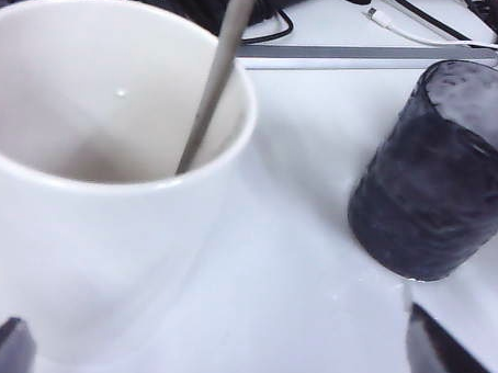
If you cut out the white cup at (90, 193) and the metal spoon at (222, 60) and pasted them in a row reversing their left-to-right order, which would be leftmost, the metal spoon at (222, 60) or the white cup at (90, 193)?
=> The metal spoon
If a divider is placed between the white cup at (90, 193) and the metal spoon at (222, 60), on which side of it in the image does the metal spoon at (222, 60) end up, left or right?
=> Right
